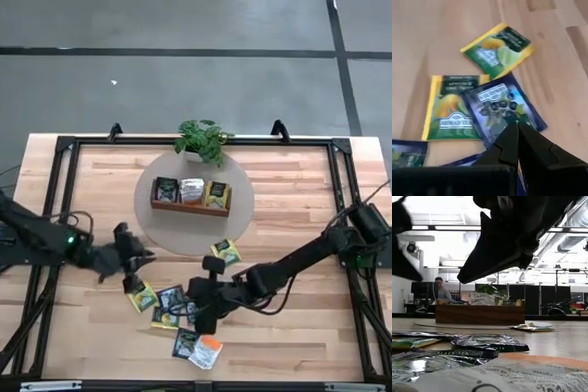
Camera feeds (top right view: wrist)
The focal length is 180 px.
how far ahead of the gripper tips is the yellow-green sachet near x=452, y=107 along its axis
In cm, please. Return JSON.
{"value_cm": 7.4}
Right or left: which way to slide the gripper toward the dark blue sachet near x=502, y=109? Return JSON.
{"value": "left"}
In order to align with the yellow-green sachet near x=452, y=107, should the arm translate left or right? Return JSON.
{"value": "left"}
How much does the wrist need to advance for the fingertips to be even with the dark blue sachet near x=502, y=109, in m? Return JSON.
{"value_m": 0.074}
